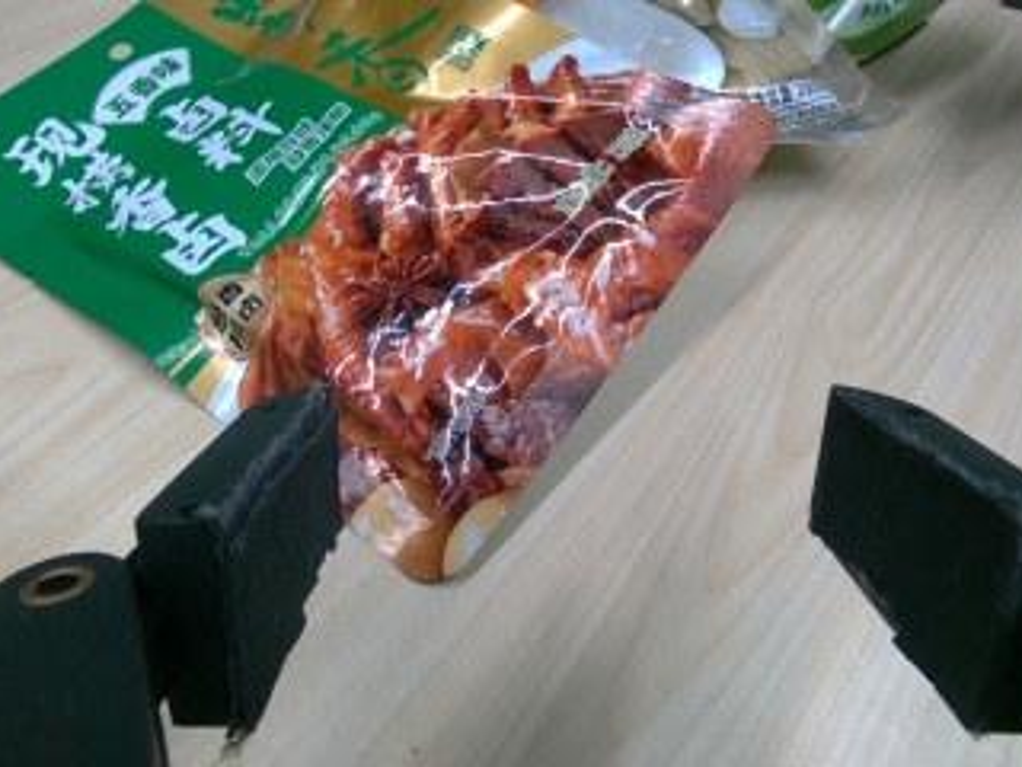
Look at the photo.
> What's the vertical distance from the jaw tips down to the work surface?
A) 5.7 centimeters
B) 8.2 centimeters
A
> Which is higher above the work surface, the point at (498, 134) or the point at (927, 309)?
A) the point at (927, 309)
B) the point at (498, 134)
B
